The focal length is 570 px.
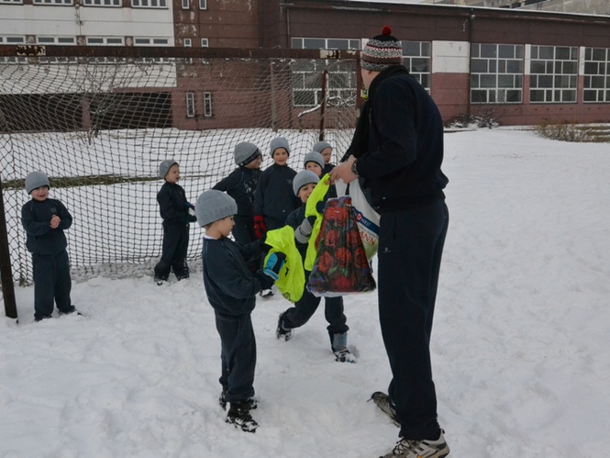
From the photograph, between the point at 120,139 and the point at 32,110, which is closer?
the point at 32,110

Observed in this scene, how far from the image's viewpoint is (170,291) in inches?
230

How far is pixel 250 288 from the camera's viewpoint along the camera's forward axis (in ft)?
10.2

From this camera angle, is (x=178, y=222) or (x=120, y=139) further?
(x=120, y=139)

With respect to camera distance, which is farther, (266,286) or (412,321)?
(266,286)

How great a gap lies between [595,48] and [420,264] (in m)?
33.4

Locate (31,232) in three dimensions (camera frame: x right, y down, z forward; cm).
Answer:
(-235, 3, 489)

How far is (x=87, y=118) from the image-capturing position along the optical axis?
34.0 ft

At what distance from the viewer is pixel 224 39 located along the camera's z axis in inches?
1122

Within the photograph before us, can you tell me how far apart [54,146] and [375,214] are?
31.6 ft

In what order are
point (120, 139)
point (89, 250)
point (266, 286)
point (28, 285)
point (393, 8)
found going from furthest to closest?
point (393, 8) > point (120, 139) > point (89, 250) > point (28, 285) > point (266, 286)

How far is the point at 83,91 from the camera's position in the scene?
28.7ft

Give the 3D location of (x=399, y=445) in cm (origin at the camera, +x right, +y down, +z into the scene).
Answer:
(46, 105, 277)

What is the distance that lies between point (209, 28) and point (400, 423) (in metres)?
28.3

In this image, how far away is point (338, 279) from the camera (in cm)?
301

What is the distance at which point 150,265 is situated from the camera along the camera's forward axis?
6686mm

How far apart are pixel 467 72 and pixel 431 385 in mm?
28410

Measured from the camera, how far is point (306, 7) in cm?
2524

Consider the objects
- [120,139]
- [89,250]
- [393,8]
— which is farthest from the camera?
[393,8]

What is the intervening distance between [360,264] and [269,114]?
22.0ft

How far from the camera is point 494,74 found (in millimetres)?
29477

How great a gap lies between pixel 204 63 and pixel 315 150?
160 cm

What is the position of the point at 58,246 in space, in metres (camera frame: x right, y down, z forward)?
(-2.19, 0.15, 5.06)
